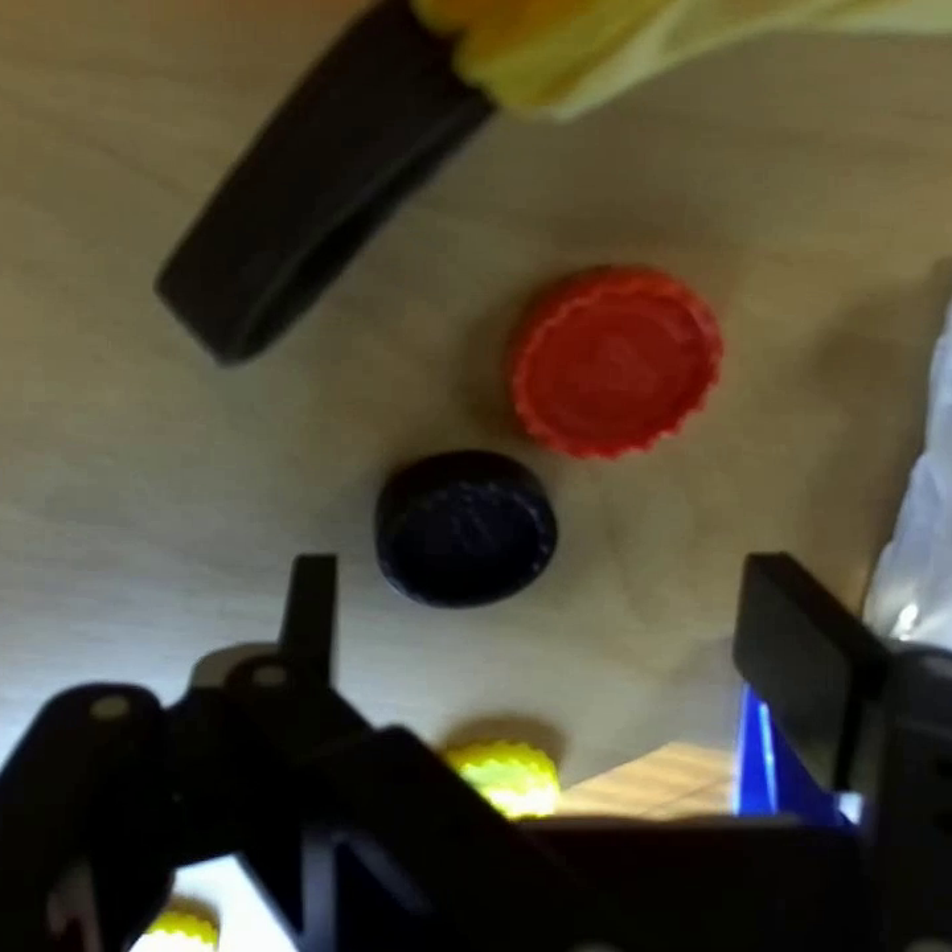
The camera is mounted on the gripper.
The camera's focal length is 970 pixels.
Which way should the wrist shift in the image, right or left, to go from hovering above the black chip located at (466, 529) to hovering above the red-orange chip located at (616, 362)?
right

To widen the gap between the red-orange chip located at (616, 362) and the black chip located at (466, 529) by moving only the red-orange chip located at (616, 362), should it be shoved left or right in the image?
right

